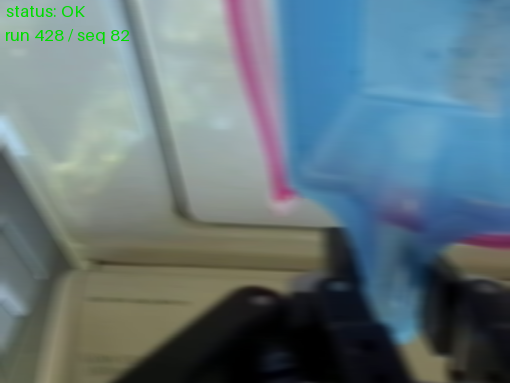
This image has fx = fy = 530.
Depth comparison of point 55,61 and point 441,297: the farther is point 55,61.
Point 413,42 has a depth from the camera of 188 mm.
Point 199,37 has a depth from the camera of 225 mm.
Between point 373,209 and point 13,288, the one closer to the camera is point 373,209.
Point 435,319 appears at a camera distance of 135 mm.
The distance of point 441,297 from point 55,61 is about 194 mm.
